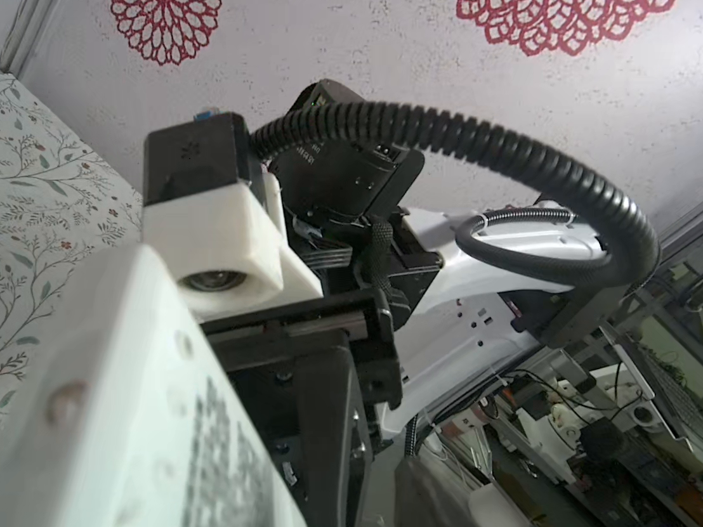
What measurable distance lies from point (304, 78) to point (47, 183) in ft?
1.43

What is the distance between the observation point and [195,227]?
101mm

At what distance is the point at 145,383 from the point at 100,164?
2.600 ft

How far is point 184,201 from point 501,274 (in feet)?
1.02

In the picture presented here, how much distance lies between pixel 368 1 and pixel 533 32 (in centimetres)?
24.7

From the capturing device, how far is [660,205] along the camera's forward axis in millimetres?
755

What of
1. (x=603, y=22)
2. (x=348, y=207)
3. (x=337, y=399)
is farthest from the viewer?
(x=603, y=22)

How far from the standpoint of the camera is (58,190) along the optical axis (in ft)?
1.86

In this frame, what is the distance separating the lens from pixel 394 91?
708 mm

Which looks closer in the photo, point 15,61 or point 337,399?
point 337,399

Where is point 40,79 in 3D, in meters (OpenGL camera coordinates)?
(-0.601, 0.334, -0.715)

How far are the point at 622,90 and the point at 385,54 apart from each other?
0.35 metres

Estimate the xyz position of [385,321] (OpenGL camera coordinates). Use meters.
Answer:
(0.011, -0.021, -0.175)

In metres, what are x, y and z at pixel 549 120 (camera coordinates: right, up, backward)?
(0.297, 0.211, -0.715)

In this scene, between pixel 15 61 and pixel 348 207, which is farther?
pixel 15 61

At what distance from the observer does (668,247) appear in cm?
75.8

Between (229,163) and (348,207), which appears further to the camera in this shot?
(348,207)

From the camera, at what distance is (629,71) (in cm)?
68.4

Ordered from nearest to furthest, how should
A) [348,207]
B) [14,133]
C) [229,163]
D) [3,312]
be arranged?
[229,163], [348,207], [3,312], [14,133]

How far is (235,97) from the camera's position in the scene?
28.39 inches

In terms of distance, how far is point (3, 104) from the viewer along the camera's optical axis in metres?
0.59

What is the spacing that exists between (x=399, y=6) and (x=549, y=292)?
1.533ft

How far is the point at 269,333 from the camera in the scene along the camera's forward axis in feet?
0.55
